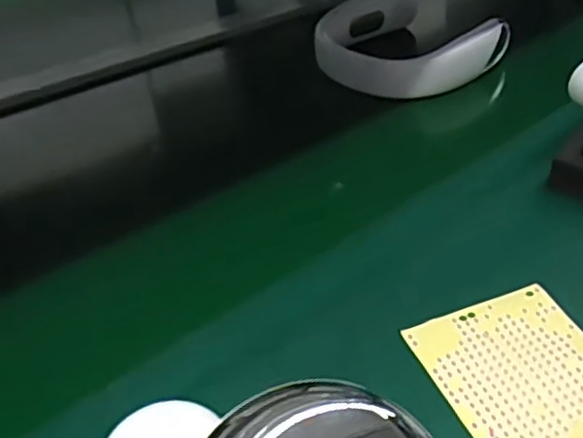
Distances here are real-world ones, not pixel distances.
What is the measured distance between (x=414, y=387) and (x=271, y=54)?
0.904 m

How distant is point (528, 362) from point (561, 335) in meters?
0.035

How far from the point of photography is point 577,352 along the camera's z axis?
42.6 cm

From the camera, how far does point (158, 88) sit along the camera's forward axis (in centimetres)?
191.8

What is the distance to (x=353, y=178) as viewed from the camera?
2.074 ft

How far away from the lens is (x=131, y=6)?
181.2 centimetres

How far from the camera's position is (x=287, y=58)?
1.200m

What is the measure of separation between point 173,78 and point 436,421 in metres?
1.638

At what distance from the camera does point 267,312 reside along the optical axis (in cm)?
50.5

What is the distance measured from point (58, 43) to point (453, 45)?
1.208 m

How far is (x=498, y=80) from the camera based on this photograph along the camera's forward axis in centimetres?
85.4

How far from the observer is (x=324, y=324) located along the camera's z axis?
47.9 cm

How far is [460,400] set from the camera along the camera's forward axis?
0.407 metres

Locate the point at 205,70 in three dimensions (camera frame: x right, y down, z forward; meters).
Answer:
(-0.204, -0.379, 1.925)

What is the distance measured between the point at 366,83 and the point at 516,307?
372mm

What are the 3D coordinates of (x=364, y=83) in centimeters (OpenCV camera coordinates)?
(8.3, -14.7, 76.5)

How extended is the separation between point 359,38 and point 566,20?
1.276 ft

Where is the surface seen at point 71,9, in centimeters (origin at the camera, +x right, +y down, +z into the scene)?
(-46.8, -46.2, 174.9)
